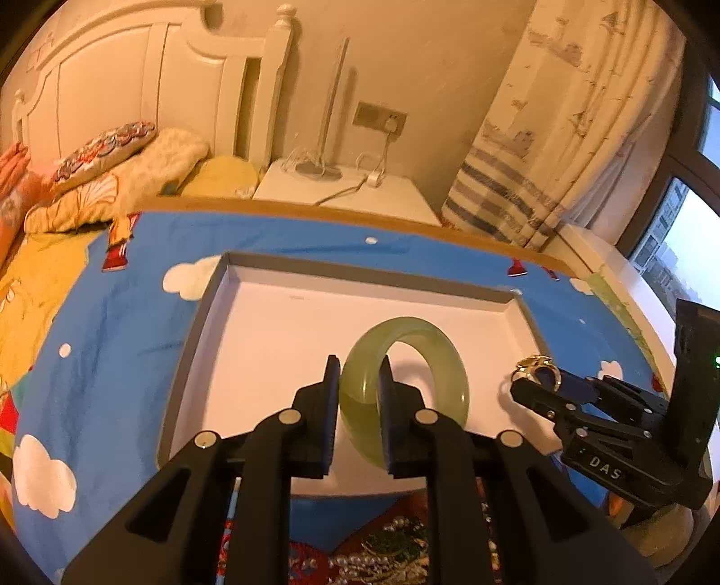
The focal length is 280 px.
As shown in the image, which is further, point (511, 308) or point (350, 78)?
point (350, 78)

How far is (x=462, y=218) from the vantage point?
0.75 m

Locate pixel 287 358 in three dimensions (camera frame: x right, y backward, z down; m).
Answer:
(-0.050, -0.187, 0.044)

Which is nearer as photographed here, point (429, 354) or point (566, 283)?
point (429, 354)

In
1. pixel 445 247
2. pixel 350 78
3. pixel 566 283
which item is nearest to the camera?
pixel 445 247

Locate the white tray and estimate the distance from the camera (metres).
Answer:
[252, 342], 0.188 metres

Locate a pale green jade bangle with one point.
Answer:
[443,360]

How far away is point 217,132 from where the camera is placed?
0.72m

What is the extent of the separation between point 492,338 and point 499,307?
0.134 feet

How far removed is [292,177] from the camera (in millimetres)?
756

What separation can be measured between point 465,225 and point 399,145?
40.0cm

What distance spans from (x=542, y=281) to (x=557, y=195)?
0.907ft

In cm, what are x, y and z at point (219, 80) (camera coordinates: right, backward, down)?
(-44.1, -59.5, -68.4)

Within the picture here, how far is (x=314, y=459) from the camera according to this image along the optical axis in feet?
0.20

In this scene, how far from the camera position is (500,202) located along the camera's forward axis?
695 mm

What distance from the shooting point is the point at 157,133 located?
0.60 m

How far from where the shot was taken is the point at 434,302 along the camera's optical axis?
25.8cm

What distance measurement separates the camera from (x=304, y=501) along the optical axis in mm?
123

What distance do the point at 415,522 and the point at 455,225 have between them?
775 millimetres
